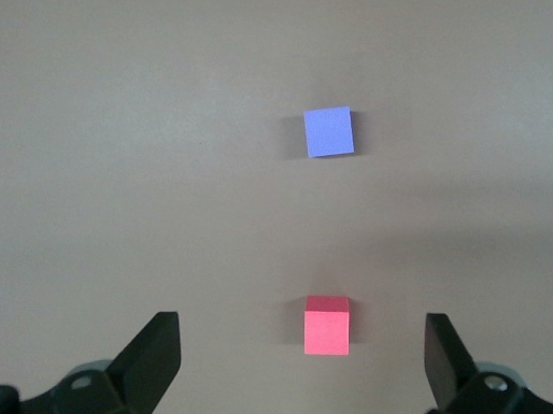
Width-wise, the pinkish-red block at (326, 320) comes in at 5.9 centimetres.
Edge to edge, the purple block at (328, 126) spans 5.9 centimetres.
distance from the pinkish-red block at (326, 320) to the purple block at (328, 126) is roughly 26.4 centimetres
